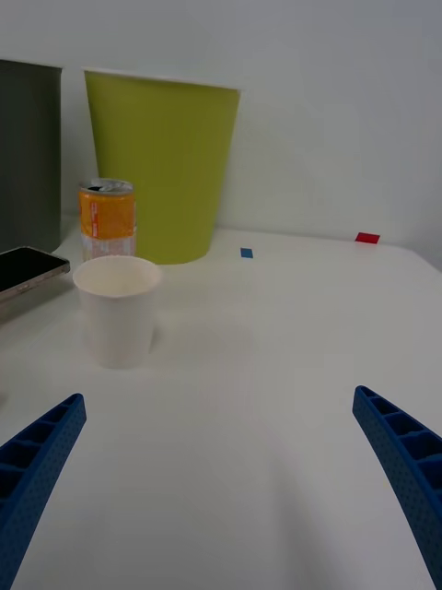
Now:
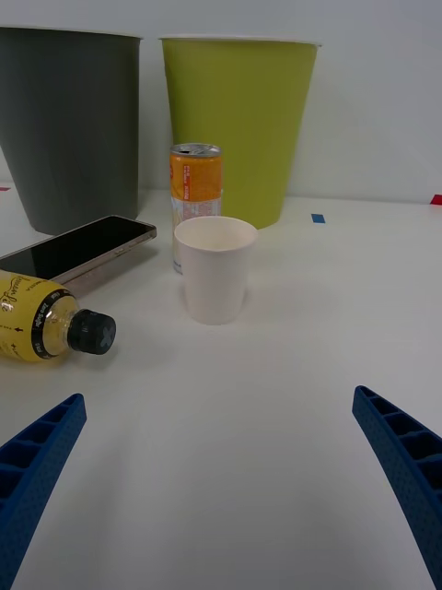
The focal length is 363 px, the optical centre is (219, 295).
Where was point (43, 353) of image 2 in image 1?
out of view
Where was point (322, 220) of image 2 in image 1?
[250, 255]
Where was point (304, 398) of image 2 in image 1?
[200, 451]
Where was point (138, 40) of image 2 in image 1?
[59, 70]
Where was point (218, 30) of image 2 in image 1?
[149, 66]
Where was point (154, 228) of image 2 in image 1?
[67, 262]
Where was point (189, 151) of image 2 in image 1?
[99, 187]
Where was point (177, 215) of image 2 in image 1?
[87, 252]
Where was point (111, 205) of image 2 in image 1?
[28, 234]
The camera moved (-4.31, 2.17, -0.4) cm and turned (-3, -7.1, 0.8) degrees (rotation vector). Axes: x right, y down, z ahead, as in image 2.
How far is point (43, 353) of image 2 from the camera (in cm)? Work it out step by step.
In image 1: out of view, so can't triangulate
Depth by eye ≈ 25.8 cm
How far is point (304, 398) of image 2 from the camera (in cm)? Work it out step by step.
In image 1: (200, 451)
Lens distortion: small
With the camera's turn undone = (200, 451) rotated by (3, 7.1, -0.8) degrees = (247, 429)
Disparity in x = 247 − 304 = -57 px
Pixels from centre = 247 − 219 = 28 px
Depth = (focal length × move right − pixels from centre × move ahead) / disparity = (363 × (-4.31) − 28 × (-0.4)) / (-57) = (-1564.53 − (-11.2)) / (-57) = -1553.33 / (-57) = 27.3 cm
